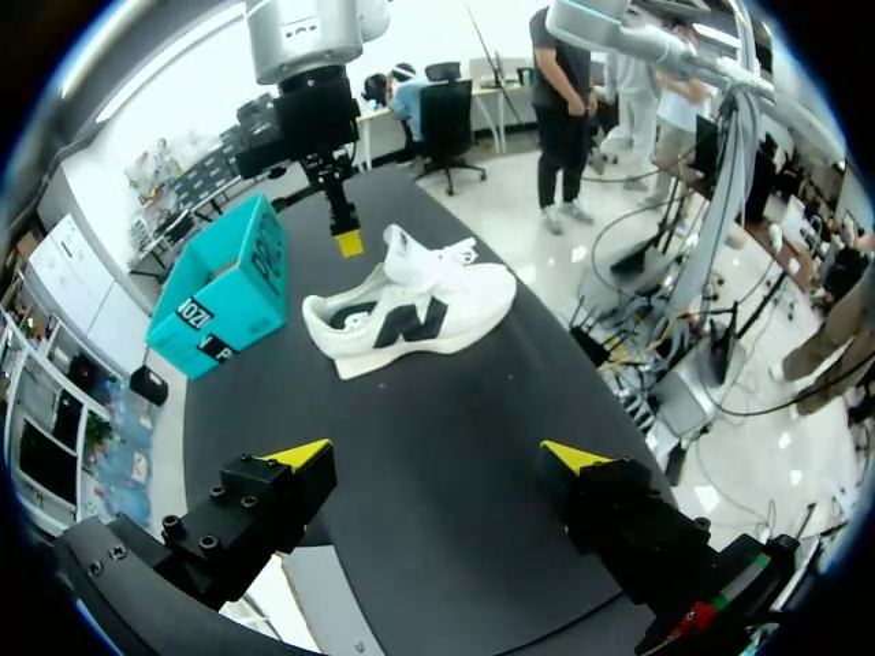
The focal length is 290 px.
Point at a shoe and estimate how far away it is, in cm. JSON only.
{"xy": [432, 301], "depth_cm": 35.8}
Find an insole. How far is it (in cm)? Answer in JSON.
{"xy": [347, 317], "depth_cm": 39.4}
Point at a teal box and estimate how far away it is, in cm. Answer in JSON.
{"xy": [223, 299], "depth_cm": 38.5}
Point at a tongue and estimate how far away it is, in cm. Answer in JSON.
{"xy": [408, 267], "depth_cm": 31.8}
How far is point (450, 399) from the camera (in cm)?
35.7
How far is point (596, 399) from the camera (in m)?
0.319
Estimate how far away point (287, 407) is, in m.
0.386
